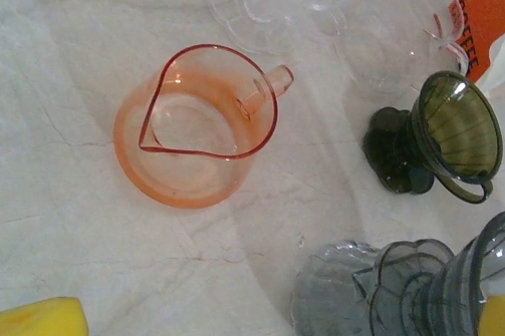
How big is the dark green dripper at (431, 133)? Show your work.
True size: about 12.2 cm
Endpoints: (369, 124), (501, 143)
Size in pixels = sqrt((501 - 369)^2 + (143 - 124)^2) = 133 px
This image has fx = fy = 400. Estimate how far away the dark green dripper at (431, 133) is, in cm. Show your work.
Depth = focal length * true size / size in pixels = 400 * 12.2 / 133 = 36.7 cm
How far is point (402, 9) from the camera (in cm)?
48.6
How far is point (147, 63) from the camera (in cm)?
30.9
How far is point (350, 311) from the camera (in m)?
0.25
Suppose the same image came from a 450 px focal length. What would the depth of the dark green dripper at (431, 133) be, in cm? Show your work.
Depth = focal length * true size / size in pixels = 450 * 12.2 / 133 = 41.3 cm
